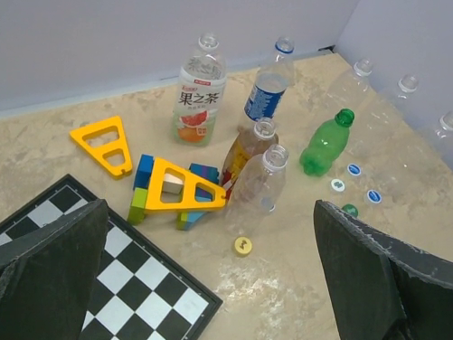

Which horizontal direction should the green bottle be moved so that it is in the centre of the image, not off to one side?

left

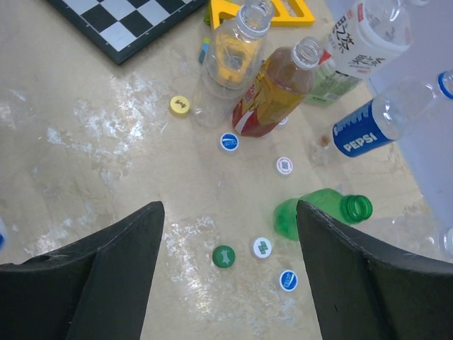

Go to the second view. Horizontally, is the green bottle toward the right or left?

right

